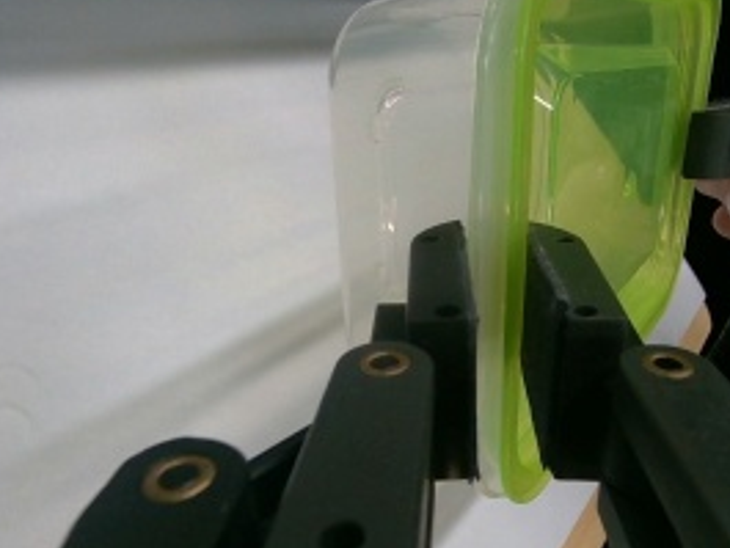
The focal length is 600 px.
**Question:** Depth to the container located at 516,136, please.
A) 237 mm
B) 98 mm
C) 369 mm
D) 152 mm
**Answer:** B

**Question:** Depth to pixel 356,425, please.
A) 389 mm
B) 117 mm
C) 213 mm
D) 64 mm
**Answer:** D

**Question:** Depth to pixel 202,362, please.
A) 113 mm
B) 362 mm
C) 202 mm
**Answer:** C

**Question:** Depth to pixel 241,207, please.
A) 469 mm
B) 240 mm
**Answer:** B

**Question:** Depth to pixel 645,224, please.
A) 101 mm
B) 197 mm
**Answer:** B

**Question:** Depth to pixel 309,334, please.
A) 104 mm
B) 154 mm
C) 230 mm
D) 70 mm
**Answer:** C

